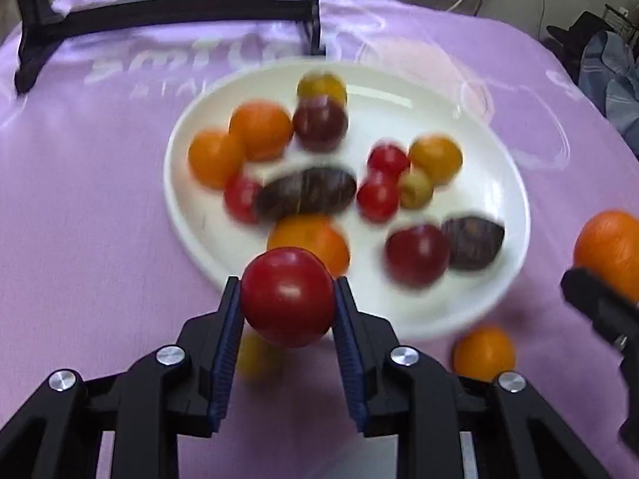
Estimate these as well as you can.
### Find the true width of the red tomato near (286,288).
2.9 cm

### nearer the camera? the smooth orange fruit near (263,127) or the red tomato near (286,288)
the red tomato

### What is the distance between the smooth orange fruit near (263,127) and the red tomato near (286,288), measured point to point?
15.5 cm

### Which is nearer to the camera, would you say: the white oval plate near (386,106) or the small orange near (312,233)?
the small orange

